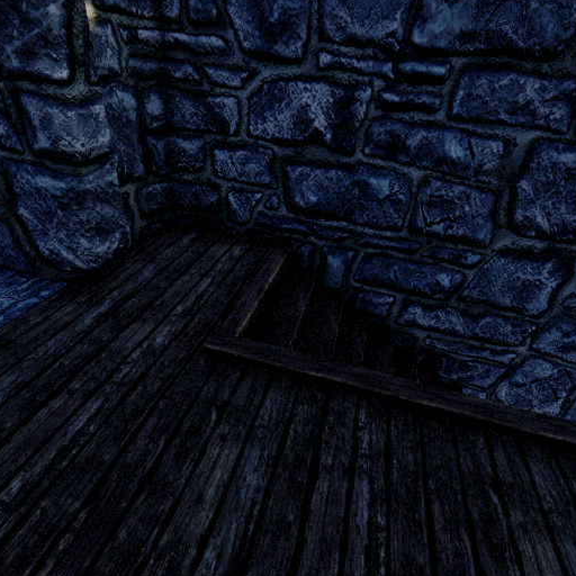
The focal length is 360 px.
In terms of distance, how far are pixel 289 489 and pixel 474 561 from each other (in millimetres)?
836

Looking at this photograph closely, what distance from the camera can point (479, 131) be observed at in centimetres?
316

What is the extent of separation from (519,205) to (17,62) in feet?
13.0

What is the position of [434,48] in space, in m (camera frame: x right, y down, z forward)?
(1.17, -1.91, 2.97)

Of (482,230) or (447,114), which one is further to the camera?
(482,230)

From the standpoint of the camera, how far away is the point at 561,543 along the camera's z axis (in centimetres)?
162

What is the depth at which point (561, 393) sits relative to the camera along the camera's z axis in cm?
415

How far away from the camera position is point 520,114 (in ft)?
9.97

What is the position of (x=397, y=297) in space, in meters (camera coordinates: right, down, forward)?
(1.23, 0.12, 4.07)

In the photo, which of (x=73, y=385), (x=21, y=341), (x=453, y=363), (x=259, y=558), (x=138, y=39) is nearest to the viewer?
(x=259, y=558)

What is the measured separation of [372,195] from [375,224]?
0.30m

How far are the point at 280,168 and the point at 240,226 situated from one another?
816 millimetres

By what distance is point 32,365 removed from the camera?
2.16m

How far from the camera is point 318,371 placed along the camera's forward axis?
2.31 metres

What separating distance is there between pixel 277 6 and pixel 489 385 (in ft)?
14.8

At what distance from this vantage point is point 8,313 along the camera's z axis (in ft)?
8.45

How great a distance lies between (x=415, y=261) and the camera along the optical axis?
3831 millimetres

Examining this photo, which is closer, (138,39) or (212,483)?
(212,483)

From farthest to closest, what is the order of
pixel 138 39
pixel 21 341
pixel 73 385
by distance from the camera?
pixel 138 39, pixel 21 341, pixel 73 385

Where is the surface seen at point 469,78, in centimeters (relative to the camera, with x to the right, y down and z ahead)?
(147, -169, 301)

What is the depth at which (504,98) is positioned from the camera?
3016 mm

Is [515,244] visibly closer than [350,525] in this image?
No

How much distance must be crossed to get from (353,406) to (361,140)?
245 centimetres
